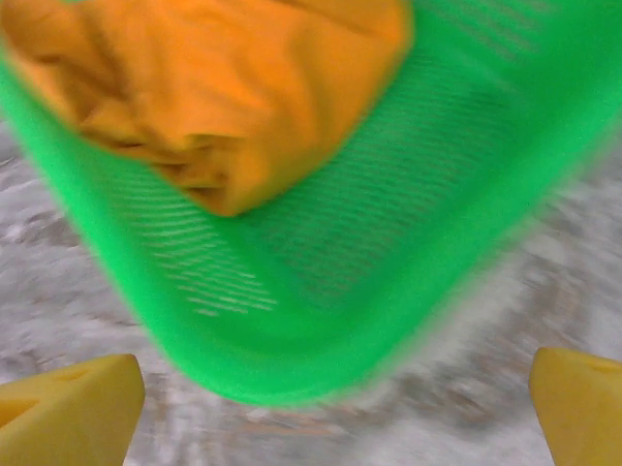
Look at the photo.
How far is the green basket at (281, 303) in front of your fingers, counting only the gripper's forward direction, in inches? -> 4.7 in.
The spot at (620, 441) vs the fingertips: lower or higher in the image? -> Lower.
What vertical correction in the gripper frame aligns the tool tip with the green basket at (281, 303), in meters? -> 0.071 m down.
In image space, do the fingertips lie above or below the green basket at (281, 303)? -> Below.
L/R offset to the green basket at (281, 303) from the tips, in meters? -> 0.030 m left.
